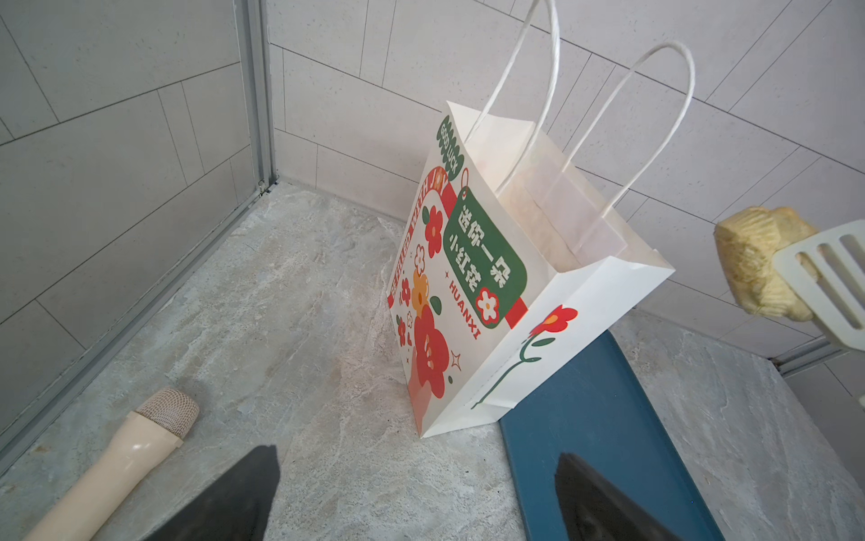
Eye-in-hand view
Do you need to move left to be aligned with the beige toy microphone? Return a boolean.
True
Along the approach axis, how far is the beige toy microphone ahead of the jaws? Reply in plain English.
To be level with the beige toy microphone, the gripper must still advance 125 millimeters.
